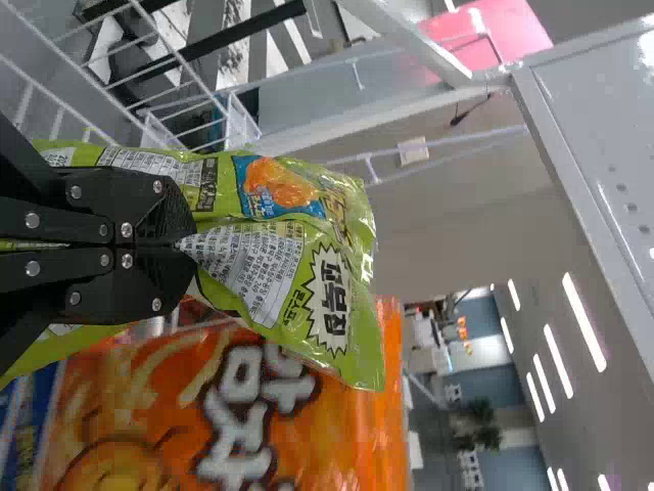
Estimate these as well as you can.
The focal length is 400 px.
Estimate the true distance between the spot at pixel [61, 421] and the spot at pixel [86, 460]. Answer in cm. 3.0 cm
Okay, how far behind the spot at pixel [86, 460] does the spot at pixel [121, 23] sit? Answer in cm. 165.1 cm
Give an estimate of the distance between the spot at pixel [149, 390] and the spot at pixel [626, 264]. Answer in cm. 29.8 cm
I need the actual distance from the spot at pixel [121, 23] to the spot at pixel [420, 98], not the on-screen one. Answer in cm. 206.2 cm
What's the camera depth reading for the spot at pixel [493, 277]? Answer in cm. 190.6 cm
